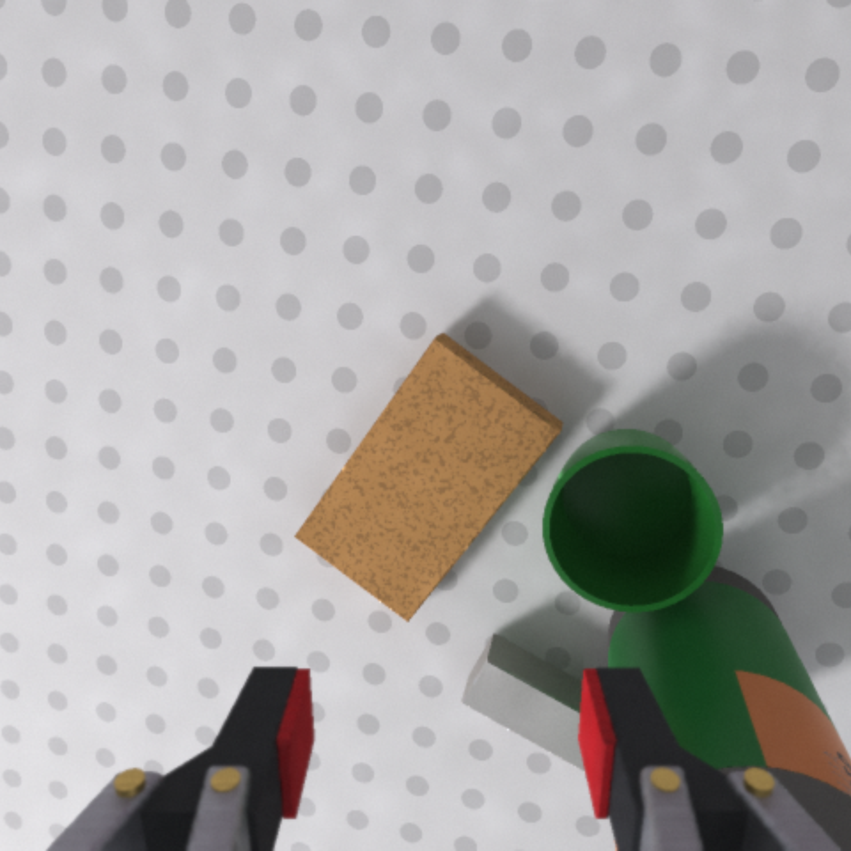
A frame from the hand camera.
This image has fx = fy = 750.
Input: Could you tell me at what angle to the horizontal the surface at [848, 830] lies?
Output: 90°.
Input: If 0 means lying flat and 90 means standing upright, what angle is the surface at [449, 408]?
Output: 0°.
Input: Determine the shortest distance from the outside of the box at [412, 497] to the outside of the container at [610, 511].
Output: 8 millimetres.
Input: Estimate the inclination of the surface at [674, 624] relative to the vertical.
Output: 0°.
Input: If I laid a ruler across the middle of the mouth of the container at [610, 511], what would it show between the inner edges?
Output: 50 millimetres.
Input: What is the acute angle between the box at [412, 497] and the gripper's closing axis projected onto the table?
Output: 55°.
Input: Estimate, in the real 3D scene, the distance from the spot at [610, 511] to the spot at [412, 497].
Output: 71 millimetres.
